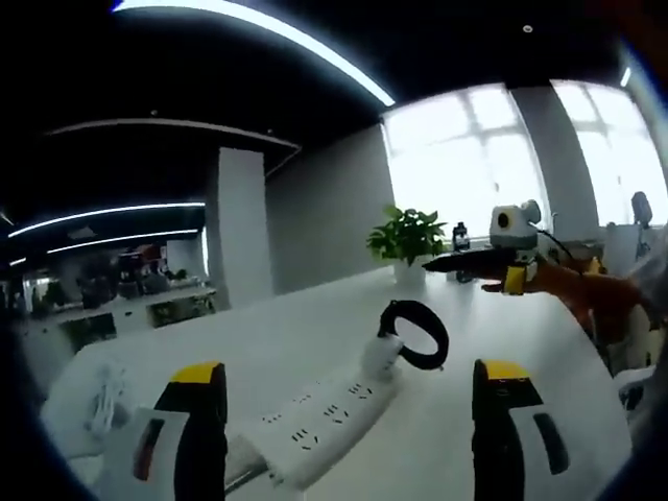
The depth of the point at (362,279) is 4 ft.
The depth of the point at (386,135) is 8 ft.
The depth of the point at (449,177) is 7 ft.
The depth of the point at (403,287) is 3 ft.
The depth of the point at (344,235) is 10 ft.
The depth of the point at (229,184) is 8 ft.
